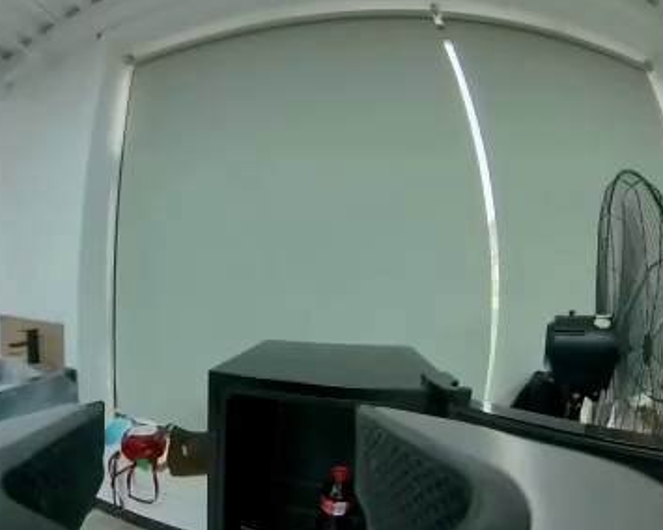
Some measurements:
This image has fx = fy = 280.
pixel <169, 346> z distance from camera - 118.0 centimetres.
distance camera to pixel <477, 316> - 122.5 centimetres.
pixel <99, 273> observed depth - 109.8 centimetres.
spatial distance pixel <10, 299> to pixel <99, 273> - 65.2 centimetres.
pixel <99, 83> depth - 105.8 centimetres.
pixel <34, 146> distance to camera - 99.4 centimetres.
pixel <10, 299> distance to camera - 89.1 centimetres.
